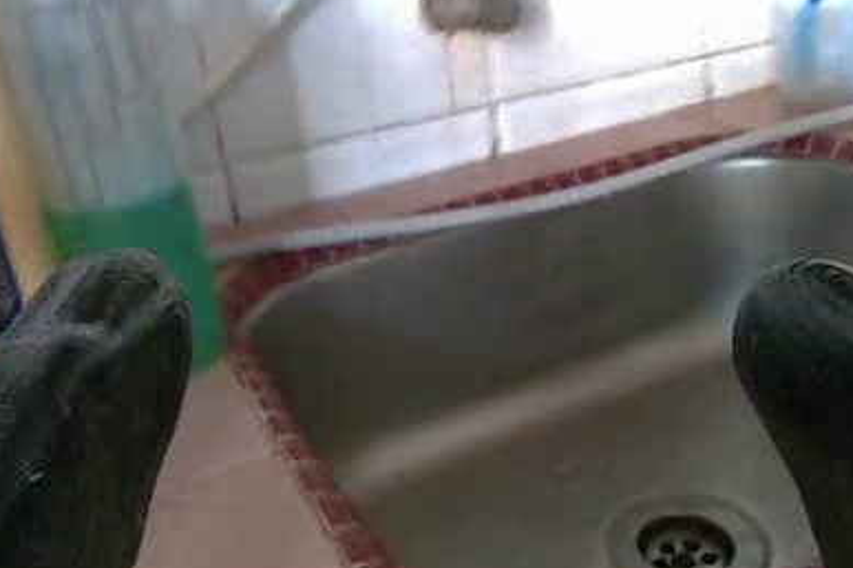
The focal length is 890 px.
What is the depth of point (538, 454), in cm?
56.3
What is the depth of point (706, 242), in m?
0.605
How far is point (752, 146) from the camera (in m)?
0.589
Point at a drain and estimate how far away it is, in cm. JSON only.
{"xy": [692, 547], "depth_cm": 48.6}
